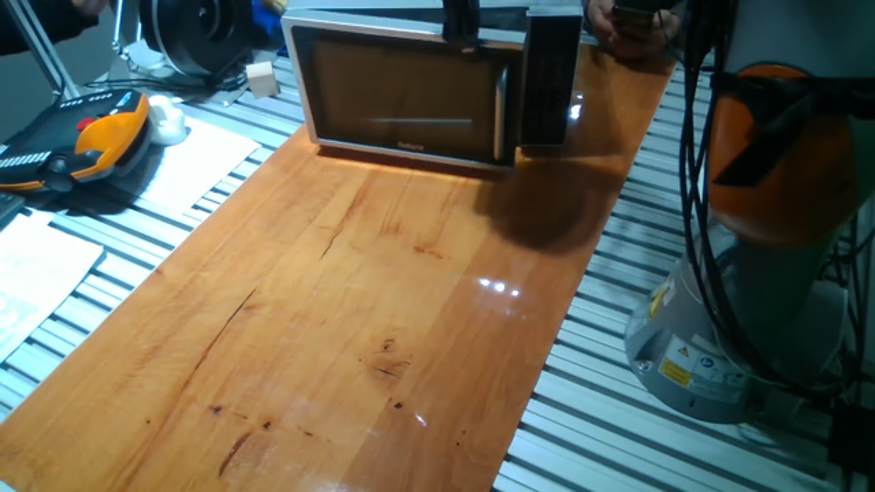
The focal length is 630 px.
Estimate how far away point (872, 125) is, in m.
0.462
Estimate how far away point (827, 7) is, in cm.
43.7
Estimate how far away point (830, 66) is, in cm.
44.9
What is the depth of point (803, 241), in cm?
50.3
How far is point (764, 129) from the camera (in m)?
0.483
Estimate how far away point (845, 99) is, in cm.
45.3
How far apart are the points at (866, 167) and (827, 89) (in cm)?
7.2
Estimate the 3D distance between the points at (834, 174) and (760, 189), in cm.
5.0
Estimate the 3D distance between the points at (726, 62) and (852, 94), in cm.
9.5
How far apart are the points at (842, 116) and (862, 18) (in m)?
0.067
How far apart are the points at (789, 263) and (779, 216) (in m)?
0.050
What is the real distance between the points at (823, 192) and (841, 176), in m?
0.016
